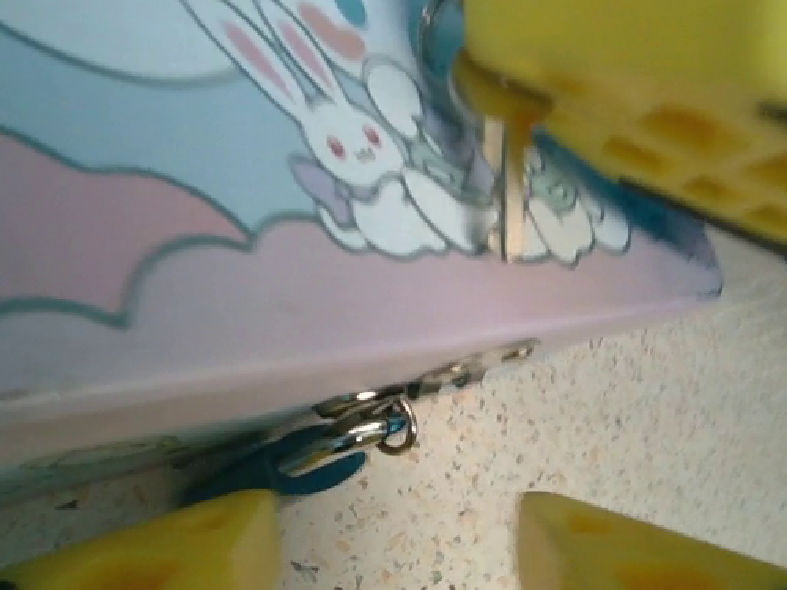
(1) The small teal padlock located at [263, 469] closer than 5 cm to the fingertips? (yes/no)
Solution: Yes
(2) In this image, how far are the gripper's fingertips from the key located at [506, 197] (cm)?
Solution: Looks like 5.2 cm.
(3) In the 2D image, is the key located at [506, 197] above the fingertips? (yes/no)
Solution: Yes.
